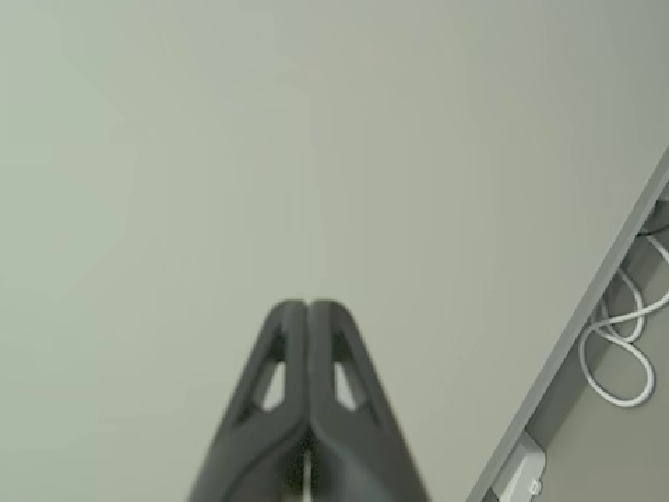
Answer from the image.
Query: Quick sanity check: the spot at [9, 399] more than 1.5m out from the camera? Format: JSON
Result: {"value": false}
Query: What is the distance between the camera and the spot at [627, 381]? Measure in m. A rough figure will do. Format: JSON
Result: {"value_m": 0.82}
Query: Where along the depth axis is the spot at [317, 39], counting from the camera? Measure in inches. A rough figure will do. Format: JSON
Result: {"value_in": 27}
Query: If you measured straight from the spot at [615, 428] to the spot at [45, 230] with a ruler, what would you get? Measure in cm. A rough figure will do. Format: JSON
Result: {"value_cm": 70}
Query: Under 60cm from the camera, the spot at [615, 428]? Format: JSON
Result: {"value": false}
